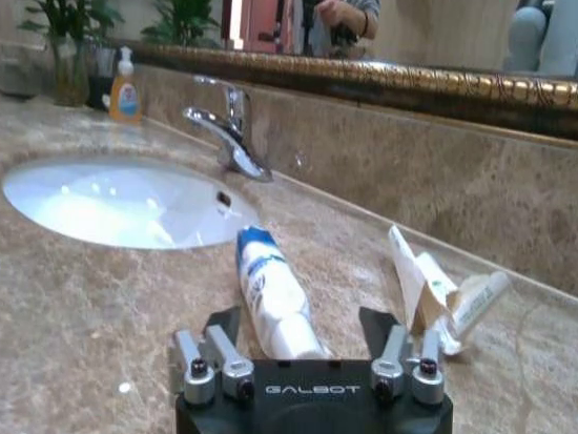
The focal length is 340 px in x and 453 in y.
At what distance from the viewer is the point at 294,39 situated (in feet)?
5.312

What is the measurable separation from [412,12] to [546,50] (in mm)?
1603

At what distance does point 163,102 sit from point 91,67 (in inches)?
11.96

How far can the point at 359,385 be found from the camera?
5.35 inches

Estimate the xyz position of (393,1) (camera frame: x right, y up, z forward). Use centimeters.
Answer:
(70.2, 109.0, 230.0)

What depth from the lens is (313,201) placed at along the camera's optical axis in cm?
57.5

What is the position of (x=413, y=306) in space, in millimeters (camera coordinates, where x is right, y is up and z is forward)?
(102, -55, 284)

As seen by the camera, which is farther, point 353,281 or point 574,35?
point 574,35

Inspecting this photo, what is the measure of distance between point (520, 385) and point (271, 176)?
464mm

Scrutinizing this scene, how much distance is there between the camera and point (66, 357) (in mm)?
199

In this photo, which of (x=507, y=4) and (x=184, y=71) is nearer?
(x=184, y=71)

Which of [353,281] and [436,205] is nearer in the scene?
[353,281]

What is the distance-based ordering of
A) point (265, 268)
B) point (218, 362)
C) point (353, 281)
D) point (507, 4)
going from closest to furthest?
point (218, 362)
point (265, 268)
point (353, 281)
point (507, 4)

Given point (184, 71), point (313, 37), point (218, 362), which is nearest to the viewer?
point (218, 362)

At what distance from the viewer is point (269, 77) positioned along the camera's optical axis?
699mm

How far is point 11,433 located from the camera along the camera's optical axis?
0.157 metres

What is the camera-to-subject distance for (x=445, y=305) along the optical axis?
10.31 inches

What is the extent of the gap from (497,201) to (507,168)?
32 mm

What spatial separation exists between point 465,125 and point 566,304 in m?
0.195

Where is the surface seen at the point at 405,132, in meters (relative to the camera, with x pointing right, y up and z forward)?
(0.174, 0.095, 0.516)

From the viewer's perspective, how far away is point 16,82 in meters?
1.077

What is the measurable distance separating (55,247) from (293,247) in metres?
0.236

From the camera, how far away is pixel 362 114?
0.562 m
